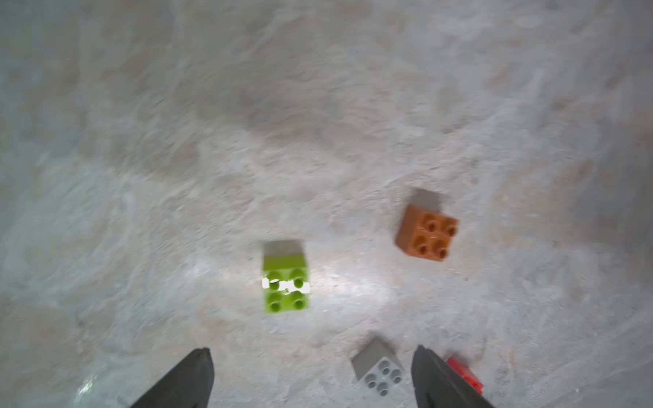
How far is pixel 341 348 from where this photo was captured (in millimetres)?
204

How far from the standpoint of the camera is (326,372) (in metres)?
0.208

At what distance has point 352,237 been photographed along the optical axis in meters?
0.180

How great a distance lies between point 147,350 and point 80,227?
93 mm

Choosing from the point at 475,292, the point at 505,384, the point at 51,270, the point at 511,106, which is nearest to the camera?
the point at 51,270

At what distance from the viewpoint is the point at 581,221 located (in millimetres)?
226

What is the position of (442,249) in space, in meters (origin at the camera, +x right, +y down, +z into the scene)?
(0.081, 0.031, 0.175)

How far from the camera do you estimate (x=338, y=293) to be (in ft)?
0.622

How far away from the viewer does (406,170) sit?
0.577ft

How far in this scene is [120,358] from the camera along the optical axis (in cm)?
16.3

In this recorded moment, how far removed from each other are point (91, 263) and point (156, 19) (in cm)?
13.8

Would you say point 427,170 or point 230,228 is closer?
point 230,228

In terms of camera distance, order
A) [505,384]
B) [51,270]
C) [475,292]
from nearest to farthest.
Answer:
[51,270], [475,292], [505,384]

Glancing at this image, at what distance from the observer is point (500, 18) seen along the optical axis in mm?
164

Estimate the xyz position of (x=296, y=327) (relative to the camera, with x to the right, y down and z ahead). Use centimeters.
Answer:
(-2.4, 9.3, 18.9)

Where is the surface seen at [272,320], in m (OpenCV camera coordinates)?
(-0.042, 0.085, 0.182)

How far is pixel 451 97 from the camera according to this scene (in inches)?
6.69

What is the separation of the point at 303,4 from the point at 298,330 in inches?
8.02

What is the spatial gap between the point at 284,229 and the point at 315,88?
0.086 metres

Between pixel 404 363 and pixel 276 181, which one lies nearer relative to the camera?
pixel 276 181

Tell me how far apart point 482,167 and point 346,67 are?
12.2 cm

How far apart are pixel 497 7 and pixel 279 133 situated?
151 millimetres
